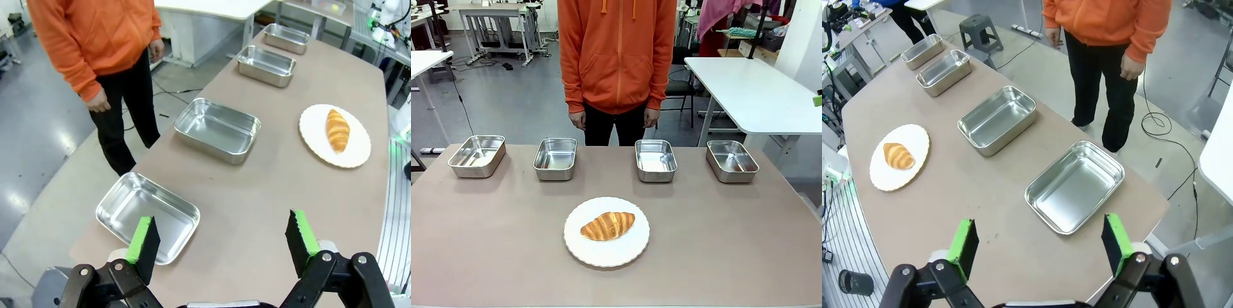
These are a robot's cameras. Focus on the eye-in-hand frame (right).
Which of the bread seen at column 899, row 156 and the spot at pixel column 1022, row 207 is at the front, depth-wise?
The spot at pixel column 1022, row 207
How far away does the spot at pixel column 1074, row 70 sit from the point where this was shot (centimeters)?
Around 113.3 cm
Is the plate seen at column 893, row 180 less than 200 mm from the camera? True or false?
False
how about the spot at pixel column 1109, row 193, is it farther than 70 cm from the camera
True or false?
False
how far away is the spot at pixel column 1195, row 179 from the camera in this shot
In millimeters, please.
Around 1233 mm
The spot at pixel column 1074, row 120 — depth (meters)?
Around 1.567 m
